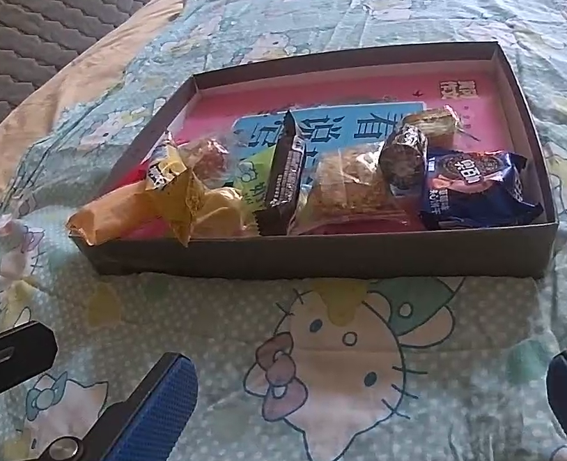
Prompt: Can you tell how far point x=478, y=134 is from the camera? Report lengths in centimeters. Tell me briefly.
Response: The range from the camera to point x=478, y=134 is 27.5 centimeters.

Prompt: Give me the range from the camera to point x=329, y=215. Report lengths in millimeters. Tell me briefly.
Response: Point x=329, y=215 has a depth from the camera of 233 millimeters.

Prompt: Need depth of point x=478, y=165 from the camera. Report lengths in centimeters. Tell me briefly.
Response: Point x=478, y=165 is at a depth of 21.6 centimeters.

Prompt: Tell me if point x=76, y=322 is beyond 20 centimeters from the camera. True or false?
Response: True

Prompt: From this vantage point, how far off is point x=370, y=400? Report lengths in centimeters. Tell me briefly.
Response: From where the picture was taken, point x=370, y=400 is about 17.7 centimeters away.

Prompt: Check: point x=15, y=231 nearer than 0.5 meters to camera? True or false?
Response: True

